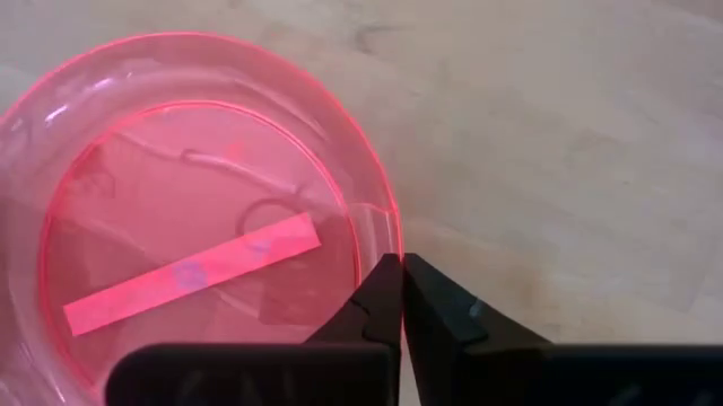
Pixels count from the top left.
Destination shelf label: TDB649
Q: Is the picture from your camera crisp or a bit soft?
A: A bit soft
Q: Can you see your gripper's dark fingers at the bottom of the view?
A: Yes, they're visible.
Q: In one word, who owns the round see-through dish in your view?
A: Unknown
Q: Compute the depth of the small pink translucent plate at (193,226) in camera coordinates. Use cm. Leave out the unit.
A: 12.7
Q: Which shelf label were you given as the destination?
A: The destination shelf label is TDB649.
